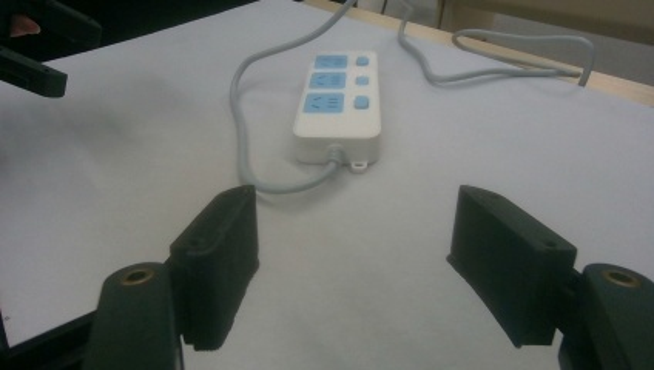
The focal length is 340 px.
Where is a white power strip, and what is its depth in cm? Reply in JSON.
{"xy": [340, 116], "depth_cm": 27.9}
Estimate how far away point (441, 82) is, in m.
0.367
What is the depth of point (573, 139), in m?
0.293
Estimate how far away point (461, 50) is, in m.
0.460
